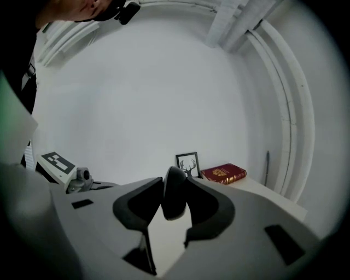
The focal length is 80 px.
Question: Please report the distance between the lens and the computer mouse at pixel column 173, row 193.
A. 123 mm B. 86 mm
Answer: B

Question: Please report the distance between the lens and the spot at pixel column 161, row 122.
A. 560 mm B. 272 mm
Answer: A

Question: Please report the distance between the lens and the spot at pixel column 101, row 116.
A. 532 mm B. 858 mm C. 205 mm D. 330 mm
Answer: A

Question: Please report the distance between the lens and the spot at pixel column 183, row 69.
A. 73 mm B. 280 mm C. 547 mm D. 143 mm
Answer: C

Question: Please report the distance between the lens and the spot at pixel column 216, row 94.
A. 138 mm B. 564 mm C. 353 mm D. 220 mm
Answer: B

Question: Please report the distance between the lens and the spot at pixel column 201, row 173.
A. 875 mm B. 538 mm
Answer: B

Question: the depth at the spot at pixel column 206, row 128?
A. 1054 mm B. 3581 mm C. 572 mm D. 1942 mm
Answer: C

